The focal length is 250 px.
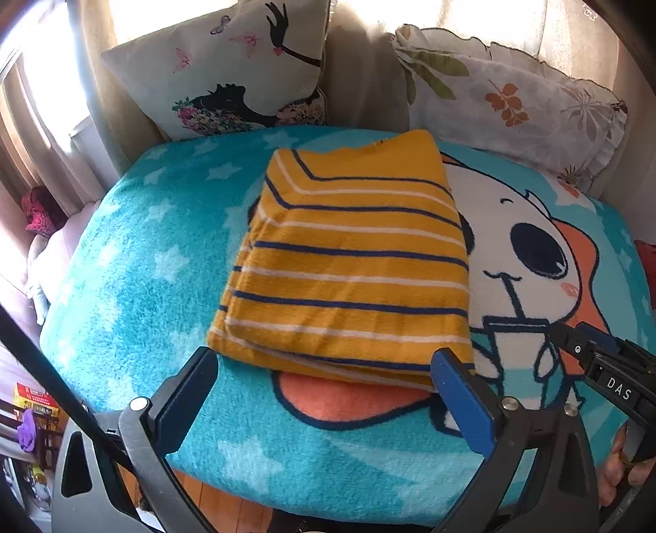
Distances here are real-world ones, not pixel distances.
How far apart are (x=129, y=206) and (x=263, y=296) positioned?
355 millimetres

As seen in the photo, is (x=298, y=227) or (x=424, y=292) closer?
(x=424, y=292)

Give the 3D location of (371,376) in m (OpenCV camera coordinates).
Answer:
(0.035, 0.076, 0.176)

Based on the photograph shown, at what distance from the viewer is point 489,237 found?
0.257 m

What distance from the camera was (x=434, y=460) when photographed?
14.9 cm

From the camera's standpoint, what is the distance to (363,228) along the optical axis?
201mm

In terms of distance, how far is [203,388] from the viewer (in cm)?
9.2

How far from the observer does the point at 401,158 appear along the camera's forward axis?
9.67 inches

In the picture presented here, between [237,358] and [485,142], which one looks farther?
[485,142]

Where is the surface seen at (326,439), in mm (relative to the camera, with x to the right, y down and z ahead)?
(1, 128, 167)

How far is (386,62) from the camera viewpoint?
0.948 feet

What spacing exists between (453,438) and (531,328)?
5.69 inches

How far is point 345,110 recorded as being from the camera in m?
0.403

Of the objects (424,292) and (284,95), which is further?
(284,95)

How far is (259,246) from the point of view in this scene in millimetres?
195

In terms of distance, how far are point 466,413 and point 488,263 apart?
222mm

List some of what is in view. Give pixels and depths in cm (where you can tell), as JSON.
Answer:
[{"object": "turquoise cartoon blanket", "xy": [135, 263], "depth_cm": 26.9}, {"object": "leaf-print pillow", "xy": [513, 99]}, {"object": "butterfly cushion", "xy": [230, 66]}, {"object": "wooden floor", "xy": [230, 504]}]

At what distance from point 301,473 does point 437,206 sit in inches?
10.05
